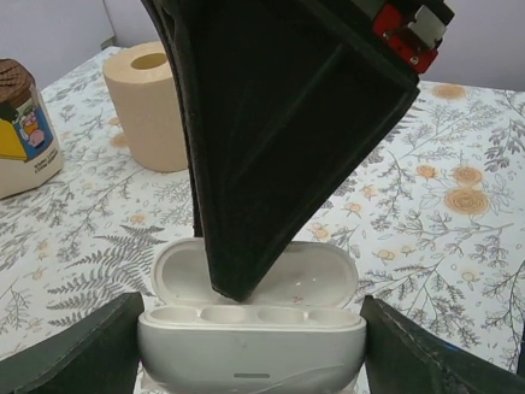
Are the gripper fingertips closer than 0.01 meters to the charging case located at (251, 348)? No.
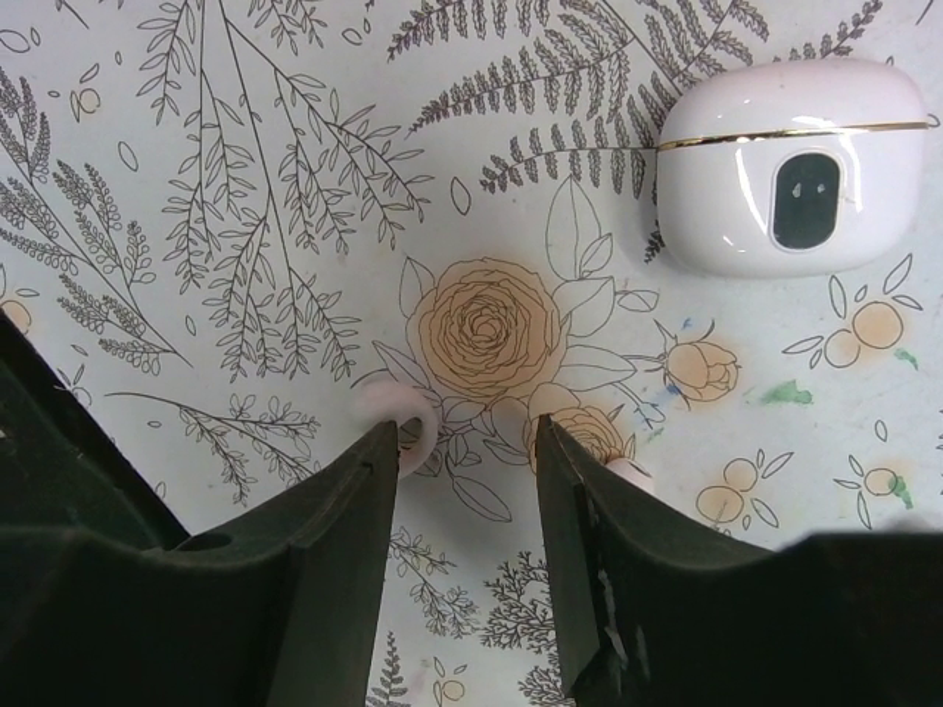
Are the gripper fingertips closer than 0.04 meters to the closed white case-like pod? No.
